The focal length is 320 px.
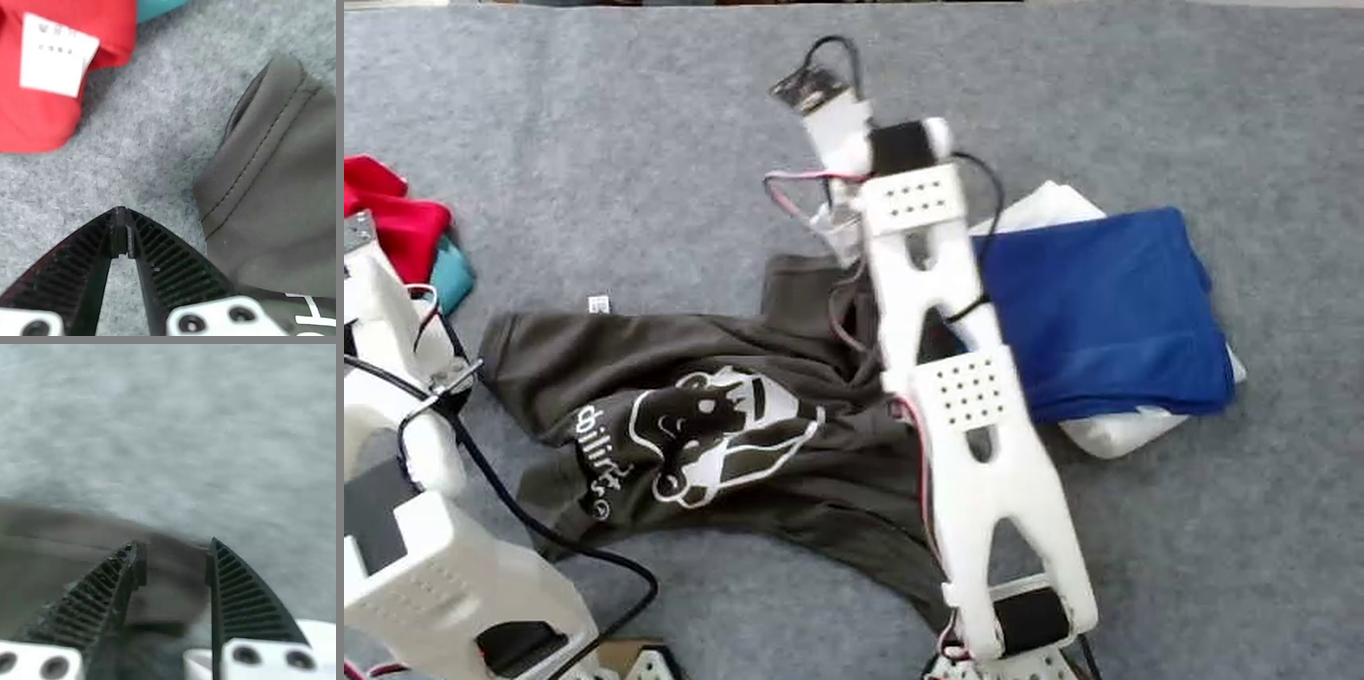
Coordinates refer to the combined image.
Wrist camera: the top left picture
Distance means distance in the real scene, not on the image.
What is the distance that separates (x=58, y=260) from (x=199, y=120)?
0.232 feet

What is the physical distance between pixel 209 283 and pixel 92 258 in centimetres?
3.5

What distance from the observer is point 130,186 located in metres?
0.133

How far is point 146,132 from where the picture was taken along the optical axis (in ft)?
0.405

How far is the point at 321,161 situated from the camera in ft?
0.441

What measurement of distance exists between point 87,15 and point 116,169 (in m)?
0.068

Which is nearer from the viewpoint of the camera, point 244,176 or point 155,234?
point 155,234

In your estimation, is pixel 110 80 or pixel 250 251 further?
pixel 250 251

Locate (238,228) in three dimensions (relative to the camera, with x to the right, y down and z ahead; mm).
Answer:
(32, 27, 146)

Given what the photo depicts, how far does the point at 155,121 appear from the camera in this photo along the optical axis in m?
0.122

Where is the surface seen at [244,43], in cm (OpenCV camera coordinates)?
(2.6, -4.3, 11.3)

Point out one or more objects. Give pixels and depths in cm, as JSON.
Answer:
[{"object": "red shirt", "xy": [1, 77], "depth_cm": 9.3}, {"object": "dark sleeve", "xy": [288, 211], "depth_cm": 14.4}]

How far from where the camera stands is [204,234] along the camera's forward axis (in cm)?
14.6

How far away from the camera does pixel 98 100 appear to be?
0.117 metres

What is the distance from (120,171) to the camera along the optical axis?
13.0 cm

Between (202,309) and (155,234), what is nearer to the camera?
(202,309)

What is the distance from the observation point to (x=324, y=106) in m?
0.125
